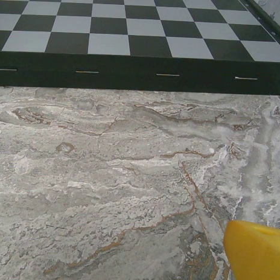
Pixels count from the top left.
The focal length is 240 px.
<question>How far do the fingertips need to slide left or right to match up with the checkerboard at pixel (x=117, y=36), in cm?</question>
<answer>1.2 cm right</answer>
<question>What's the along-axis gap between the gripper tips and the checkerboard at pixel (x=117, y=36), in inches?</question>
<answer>7.7 in</answer>
